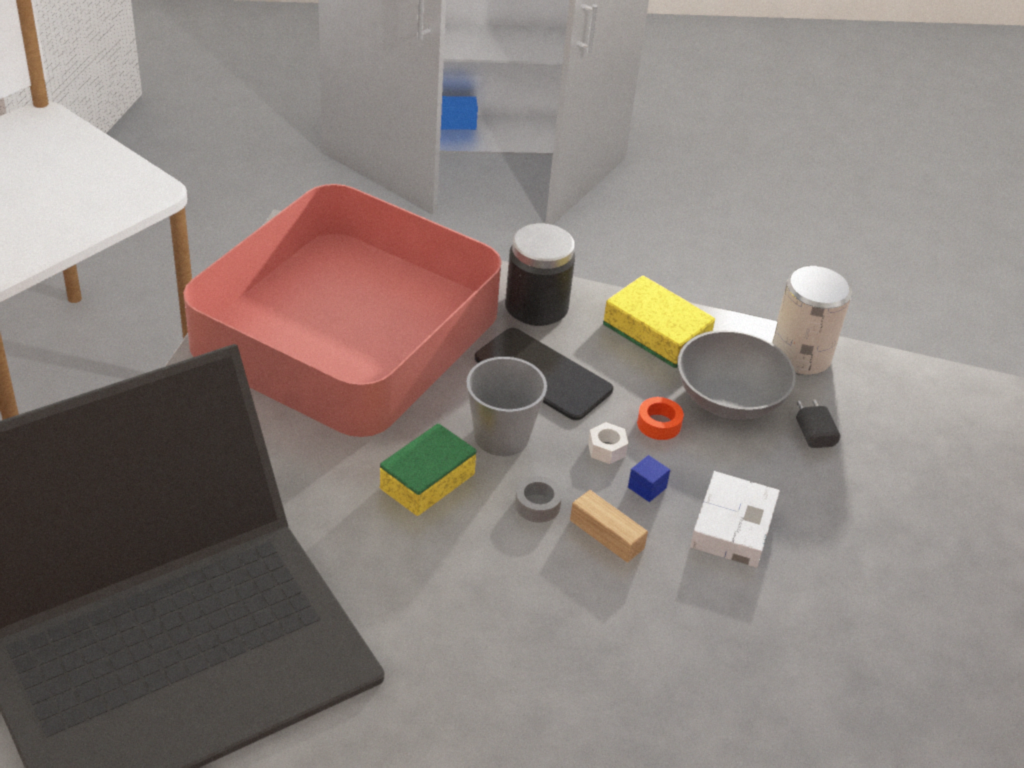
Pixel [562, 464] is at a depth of one hundred fifty-five centimetres.
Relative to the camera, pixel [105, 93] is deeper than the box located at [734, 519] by one hundred eighty-six centimetres.
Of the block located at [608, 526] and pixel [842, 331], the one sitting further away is pixel [842, 331].
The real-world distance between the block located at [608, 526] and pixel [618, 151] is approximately two hundred seven centimetres.
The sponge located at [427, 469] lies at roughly one hundred forty-seven centimetres from the camera.
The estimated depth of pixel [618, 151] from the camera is three hundred forty centimetres.
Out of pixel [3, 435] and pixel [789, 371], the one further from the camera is pixel [789, 371].
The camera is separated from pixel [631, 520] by one hundred forty-six centimetres.
